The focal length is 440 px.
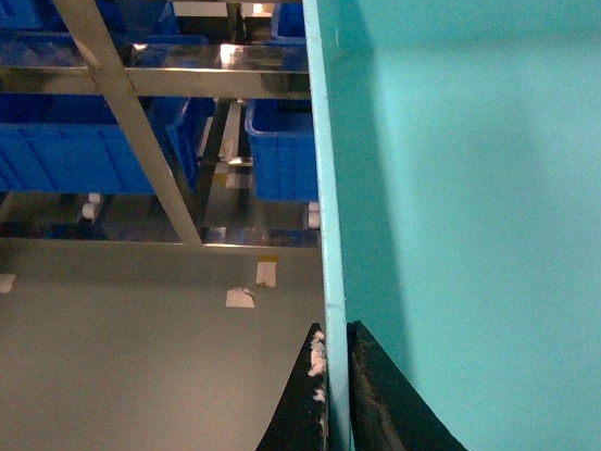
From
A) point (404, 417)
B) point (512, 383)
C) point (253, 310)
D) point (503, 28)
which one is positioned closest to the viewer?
point (404, 417)

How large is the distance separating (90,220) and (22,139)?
7.41 inches

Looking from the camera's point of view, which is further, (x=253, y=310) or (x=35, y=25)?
(x=253, y=310)

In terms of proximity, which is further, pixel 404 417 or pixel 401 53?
pixel 401 53

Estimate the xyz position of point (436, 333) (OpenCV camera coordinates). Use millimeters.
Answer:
(55, 44, 176)

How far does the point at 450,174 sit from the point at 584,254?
6.6 cm

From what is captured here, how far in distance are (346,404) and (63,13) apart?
449 mm

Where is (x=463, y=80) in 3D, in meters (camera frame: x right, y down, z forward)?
(0.081, -0.072, 0.219)

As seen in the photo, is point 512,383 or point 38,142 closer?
point 512,383

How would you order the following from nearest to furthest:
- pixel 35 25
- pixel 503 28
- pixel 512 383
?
1. pixel 512 383
2. pixel 503 28
3. pixel 35 25

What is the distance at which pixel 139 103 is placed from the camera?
49.2cm

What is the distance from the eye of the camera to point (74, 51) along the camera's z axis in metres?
0.463

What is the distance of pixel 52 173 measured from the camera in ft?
2.743

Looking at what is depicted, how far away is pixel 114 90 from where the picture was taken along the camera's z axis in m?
0.473

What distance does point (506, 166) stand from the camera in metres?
0.203

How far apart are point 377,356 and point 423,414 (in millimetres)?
15

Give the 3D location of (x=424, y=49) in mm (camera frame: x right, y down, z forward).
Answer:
(64, -90, 227)

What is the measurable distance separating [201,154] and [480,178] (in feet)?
2.600

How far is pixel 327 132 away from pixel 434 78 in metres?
0.148

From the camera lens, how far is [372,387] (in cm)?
7.5

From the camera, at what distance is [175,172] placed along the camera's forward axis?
0.644 meters

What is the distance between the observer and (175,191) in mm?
670

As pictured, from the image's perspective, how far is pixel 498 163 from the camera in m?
0.204
